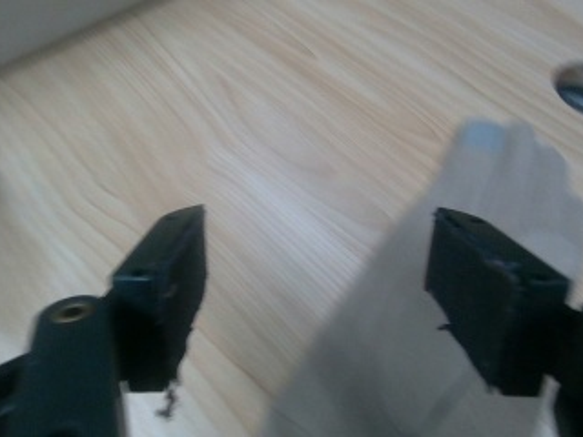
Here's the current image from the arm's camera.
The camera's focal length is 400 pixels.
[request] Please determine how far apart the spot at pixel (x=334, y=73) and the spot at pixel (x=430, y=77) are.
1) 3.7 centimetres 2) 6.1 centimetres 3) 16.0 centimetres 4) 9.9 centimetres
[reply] 2
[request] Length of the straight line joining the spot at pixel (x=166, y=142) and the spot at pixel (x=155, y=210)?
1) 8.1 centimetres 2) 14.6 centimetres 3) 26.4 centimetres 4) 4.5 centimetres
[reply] 4
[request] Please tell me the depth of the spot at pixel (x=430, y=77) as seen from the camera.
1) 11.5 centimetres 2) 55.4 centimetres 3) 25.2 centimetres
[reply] 3
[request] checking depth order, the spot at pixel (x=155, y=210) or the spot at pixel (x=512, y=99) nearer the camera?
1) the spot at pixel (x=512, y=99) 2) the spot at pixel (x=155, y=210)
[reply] 2
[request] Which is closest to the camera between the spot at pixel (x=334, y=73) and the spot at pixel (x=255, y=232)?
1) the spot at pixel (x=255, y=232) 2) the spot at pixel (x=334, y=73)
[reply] 1
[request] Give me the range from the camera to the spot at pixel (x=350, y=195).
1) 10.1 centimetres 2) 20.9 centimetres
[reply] 2
